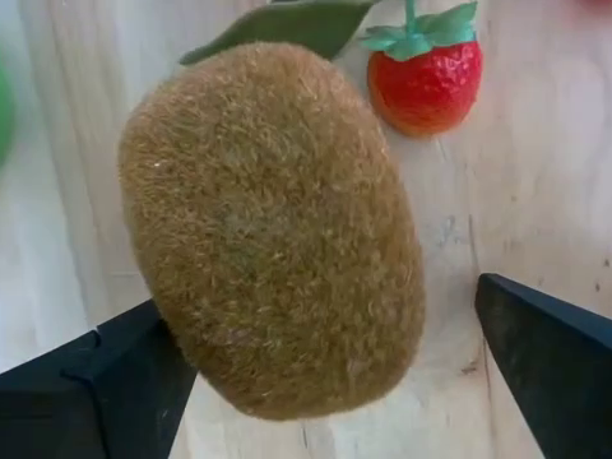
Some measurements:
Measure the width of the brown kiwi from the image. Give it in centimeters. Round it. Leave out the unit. 5
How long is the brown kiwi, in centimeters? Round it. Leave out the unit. 7
